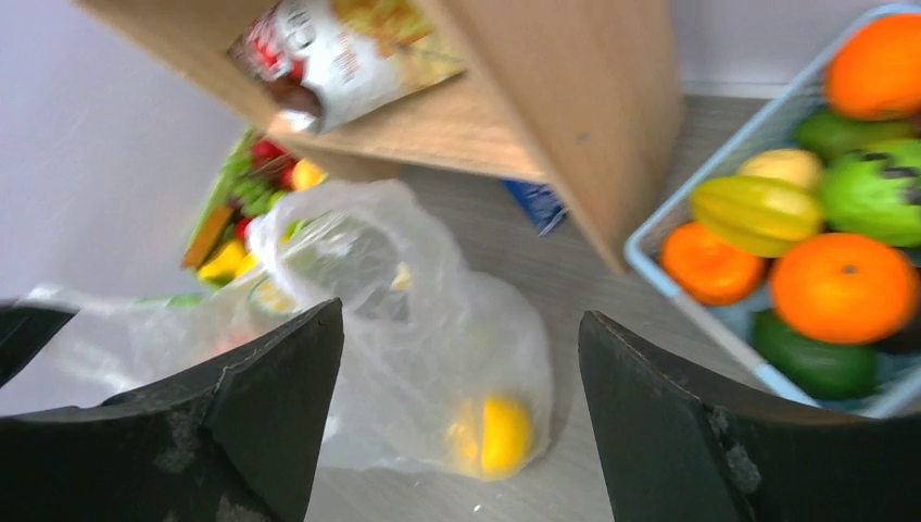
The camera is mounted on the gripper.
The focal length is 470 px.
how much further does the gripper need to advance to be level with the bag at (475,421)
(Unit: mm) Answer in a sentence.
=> That'd be 86 mm.
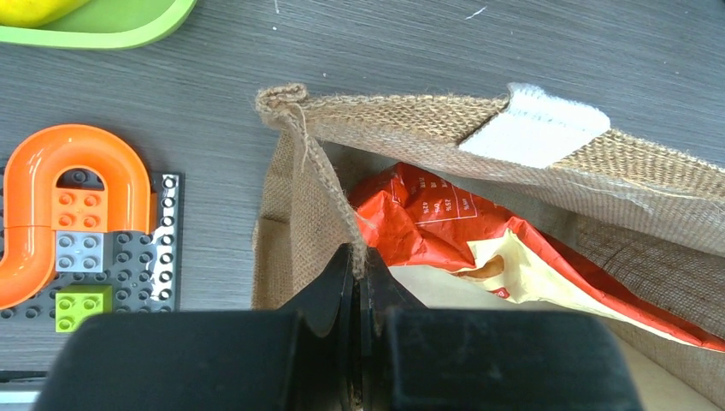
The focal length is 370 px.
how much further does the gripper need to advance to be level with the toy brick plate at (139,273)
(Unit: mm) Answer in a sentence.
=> That'd be 73 mm.
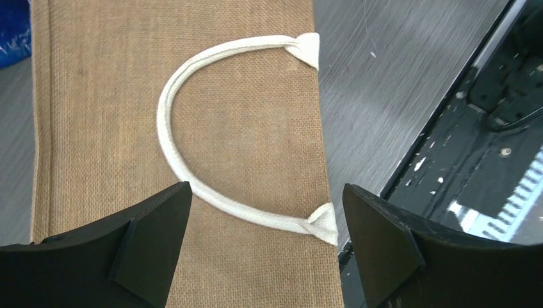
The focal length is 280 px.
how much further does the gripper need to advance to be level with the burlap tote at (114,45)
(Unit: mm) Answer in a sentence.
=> That'd be 166 mm.
